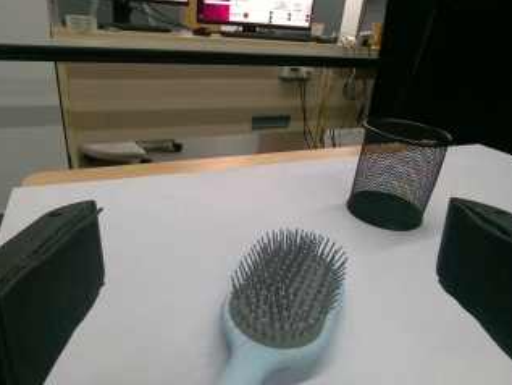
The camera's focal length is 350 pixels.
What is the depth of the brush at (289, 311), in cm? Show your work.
True size ~ 7.3 cm
Endpoints: (226, 299), (335, 321)
Apparent size = sqrt((335 - 226)**2 + (321 - 299)**2) = 111 px
Distance from the camera = focal length * true size / apparent size = 350 * 7.3 / 111 = 23.0 cm
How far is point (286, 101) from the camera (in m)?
1.652
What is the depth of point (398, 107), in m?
1.422
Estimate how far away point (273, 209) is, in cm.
39.2
